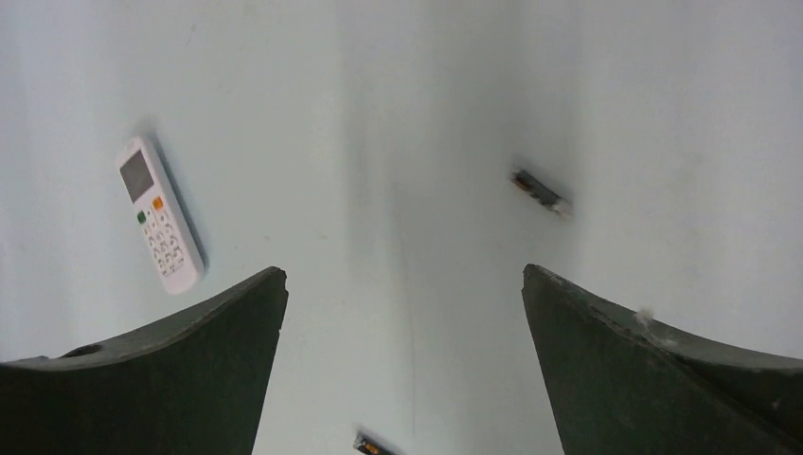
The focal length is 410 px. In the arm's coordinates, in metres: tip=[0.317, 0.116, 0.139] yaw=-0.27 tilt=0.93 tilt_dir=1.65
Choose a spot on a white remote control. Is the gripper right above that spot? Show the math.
White remote control: pixel (160, 217)
Where the gripper would land: (484, 249)
Error right in the image ~ -0.277 m
Error up in the image ~ 0.020 m
Image right, in the arm's axes = (cos(yaw), sin(yaw)) = (cos(-0.27), sin(-0.27)) = (0.964, -0.267)
Image up, in the arm's axes = (-sin(yaw), cos(yaw)) = (0.267, 0.964)
Move = error right * image right + error up * image up = -0.277 * (0.964, -0.267) + 0.020 * (0.267, 0.964) = (-0.262, 0.093) m
New position = tip + move = (0.317, 0.116) + (-0.262, 0.093) = (0.055, 0.209) m
Distance to move = sqrt((-0.262)**2 + 0.093**2) = 0.278 m
Lined up (within 0.02 m)? 0.278 >= 0.02, so no
